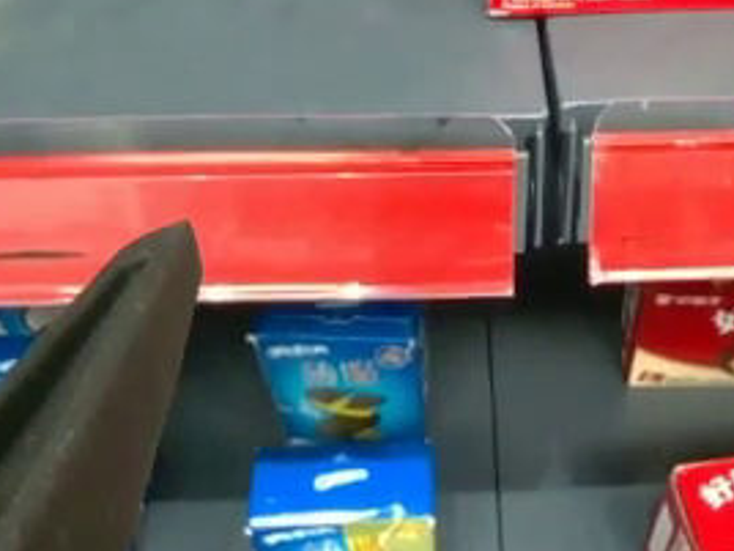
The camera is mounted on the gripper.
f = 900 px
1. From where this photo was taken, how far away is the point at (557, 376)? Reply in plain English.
About 26.5 inches.
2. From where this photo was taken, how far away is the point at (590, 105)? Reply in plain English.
About 8.8 inches.
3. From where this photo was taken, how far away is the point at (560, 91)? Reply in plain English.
About 8.9 inches.
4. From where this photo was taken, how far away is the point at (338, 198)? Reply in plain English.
About 9.2 inches.
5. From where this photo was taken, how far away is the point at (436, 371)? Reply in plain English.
About 27.0 inches.
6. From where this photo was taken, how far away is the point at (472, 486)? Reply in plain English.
About 24.7 inches.
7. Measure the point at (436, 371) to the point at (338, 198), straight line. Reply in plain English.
It's about 18.3 inches.
